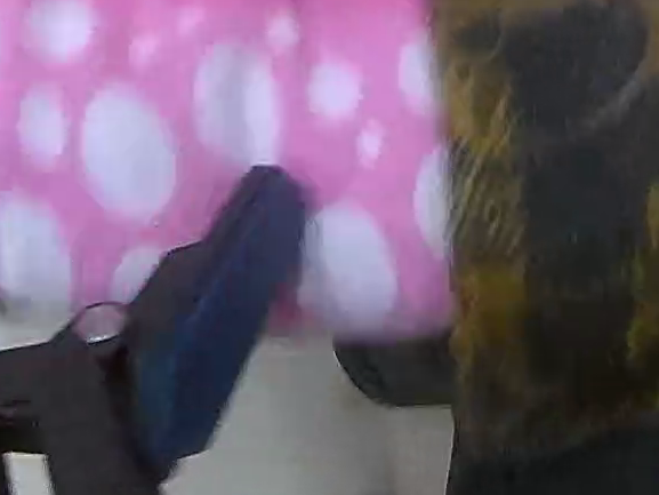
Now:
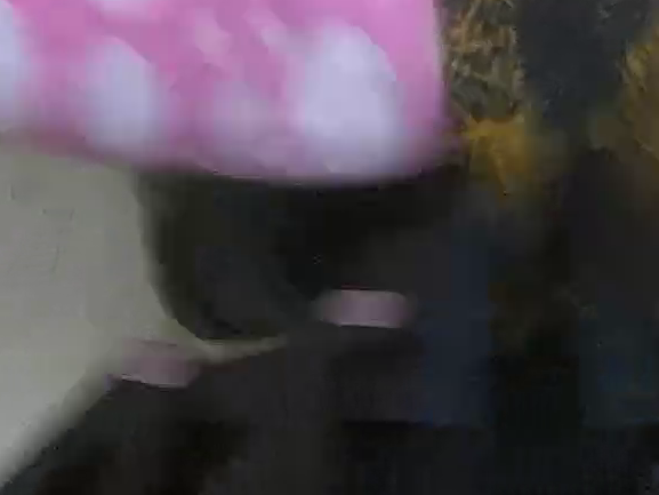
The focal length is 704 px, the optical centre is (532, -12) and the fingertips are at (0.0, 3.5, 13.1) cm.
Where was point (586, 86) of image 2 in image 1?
[603, 233]
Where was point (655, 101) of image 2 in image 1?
out of view
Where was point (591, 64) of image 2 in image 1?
[611, 208]
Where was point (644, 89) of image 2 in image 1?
out of view
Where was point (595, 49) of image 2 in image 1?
[617, 191]
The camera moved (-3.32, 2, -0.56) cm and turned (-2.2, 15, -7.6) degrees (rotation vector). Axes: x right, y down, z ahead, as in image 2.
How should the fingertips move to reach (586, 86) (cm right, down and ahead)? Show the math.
In image 1: (603, 233)
Lens distortion: small
Without the rotation = (603, 233) rotated by (2.2, -15, 7.6) degrees = (387, 201)
Shift in x = 387 - 586 = -199 px
Pixels from centre = 387 - 532 = -145 px
Depth = (focal length × move right - pixels from centre × move ahead) / shift = (704 × (-3.32) - (-145) × (-0.56)) / (-199) = (-2337.28 - 81.2) / (-199) = -2418.48 / (-199) = 12.2 cm
Right of the camera = (x - centre x) × depth / focal length = (586 - 532) × 12.2 / 704 = 0.9 cm
Down from the camera = (y - centre y) × depth / focal length = (86 - (-12)) × 12.2 / 704 = 1.7 cm
Offset = (right, down, depth) - fingertips = (0.9, 1.7, 12.2) - (0.0, 3.5, 13.1) = (0.9, -1.8, -0.9) cm
Between the fingers? no
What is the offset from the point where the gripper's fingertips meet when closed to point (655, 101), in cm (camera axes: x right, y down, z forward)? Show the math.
In image 1: out of view, so can't triangulate
Depth by eye ≈ 13.0 cm
Right of the camera = (x - centre x) × depth / focal length = (655 - 532) × 13.0 / 704 = 2.3 cm
Down from the camera = (y - centre y) × depth / focal length = (101 - (-12)) × 13.0 / 704 = 2.1 cm
Offset = (right, down, depth) - fingertips = (2.3, 2.1, 13.0) - (0.0, 3.5, 13.1) = (2.3, -1.4, -0.1) cm
Between the fingers? maybe
